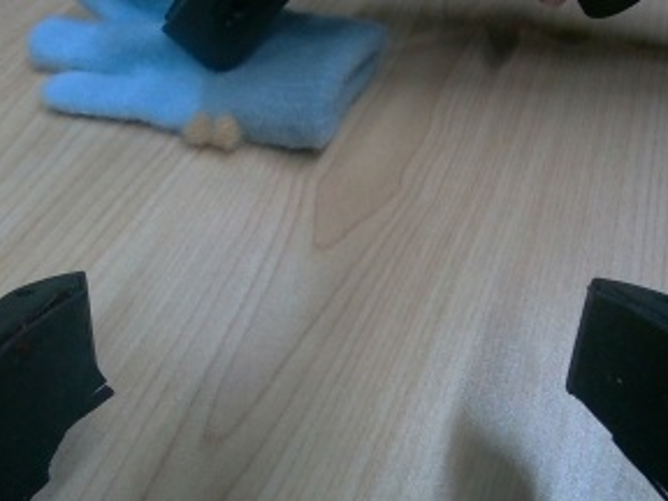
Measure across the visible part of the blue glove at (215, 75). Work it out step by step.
Actual size ≈ 12.4 cm
Edges: (32, 58), (362, 89)
Size in the image = √((362 - 32)² + (89 - 58)²) = 331 px
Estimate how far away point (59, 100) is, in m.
0.173
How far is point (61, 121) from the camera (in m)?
0.174
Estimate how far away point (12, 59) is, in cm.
19.7
